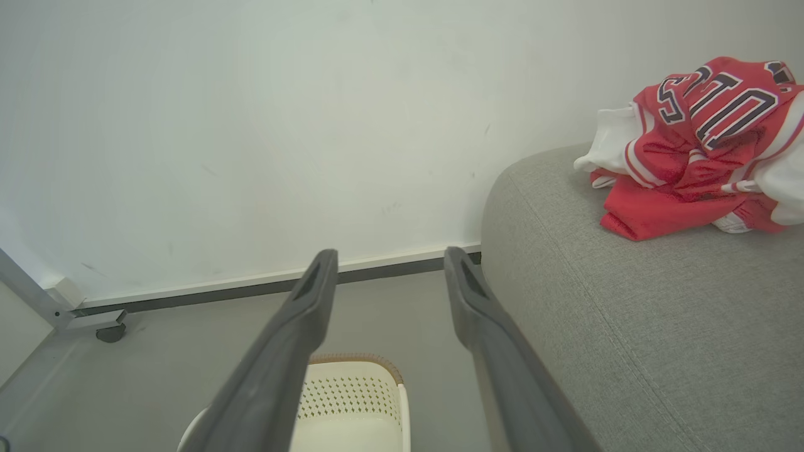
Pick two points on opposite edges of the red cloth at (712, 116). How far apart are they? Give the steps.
Actual span ≈ 16.0 cm
Opposite edges: (692, 226), (724, 57)
Apparent span = √((724 − 692)² + (226 − 57)²) = 172 px
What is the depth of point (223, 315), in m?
0.837
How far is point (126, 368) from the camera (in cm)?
73.8
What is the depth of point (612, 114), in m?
0.374
